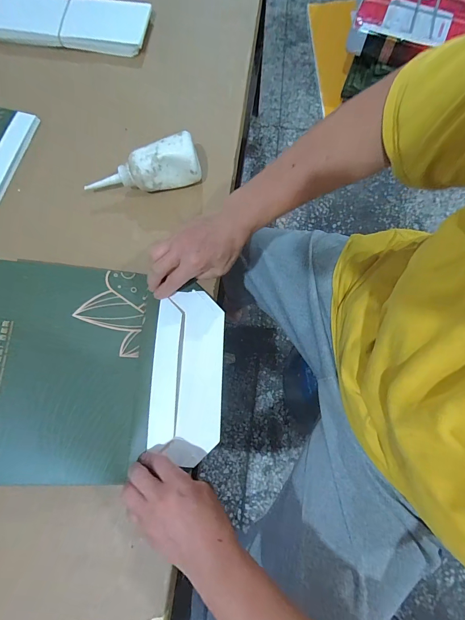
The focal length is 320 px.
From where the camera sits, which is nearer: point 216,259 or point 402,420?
point 402,420

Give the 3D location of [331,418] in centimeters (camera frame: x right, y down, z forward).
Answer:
(13.9, 15.2, 43.5)

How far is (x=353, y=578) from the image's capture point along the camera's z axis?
32.8 centimetres

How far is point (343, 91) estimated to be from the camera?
1.26 m

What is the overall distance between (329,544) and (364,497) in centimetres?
6.6

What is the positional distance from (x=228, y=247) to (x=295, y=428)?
2.652 feet

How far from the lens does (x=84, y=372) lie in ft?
1.31

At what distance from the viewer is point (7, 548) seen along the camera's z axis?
0.36m

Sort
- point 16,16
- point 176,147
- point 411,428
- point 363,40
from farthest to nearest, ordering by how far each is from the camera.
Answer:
point 363,40 → point 16,16 → point 176,147 → point 411,428

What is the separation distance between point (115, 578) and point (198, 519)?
15.3 cm

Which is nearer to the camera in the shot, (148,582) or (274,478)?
(148,582)

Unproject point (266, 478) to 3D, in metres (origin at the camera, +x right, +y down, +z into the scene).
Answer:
(0.110, 0.535, 0.984)

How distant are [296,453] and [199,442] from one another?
0.73m

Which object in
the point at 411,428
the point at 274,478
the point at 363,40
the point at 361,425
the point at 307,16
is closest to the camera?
the point at 411,428

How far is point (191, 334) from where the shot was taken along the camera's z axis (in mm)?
420

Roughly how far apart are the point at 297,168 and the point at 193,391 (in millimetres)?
291

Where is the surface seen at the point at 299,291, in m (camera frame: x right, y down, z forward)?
(0.110, -0.028, 0.519)

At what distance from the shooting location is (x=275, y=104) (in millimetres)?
1329

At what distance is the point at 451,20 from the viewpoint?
3.590 ft

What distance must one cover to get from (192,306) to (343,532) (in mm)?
324

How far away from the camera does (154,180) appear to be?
1.474 ft

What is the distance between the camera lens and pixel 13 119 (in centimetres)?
51.2

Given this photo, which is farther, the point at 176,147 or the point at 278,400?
the point at 278,400
